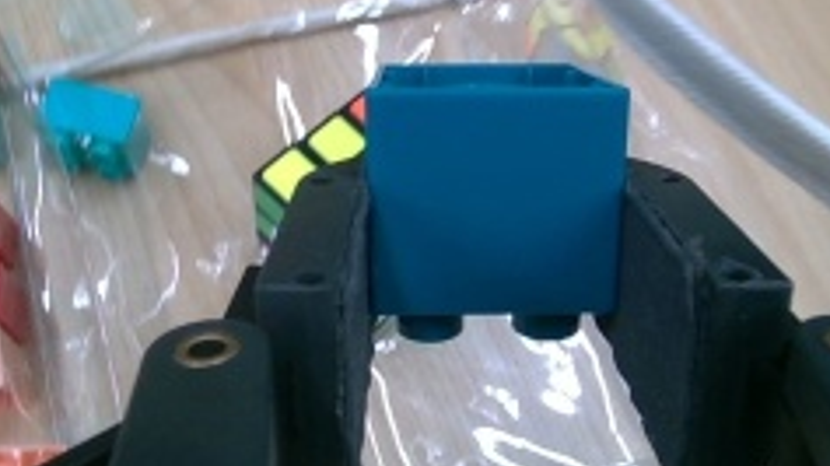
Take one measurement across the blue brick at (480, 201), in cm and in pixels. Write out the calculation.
Real size: about 2.9 cm
Endpoints: (372, 201), (621, 201)
Size in pixels = 621 - 372 = 249 px
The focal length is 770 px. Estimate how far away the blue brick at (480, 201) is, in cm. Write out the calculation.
Distance = focal length * real size / size in pixels = 770 * 2.9 / 249 = 9.0 cm
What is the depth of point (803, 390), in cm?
6.5
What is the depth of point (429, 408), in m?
0.270
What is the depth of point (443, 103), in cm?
8.7
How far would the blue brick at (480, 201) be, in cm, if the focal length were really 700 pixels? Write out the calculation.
Distance = focal length * real size / size in pixels = 700 * 2.9 / 249 = 8.2 cm
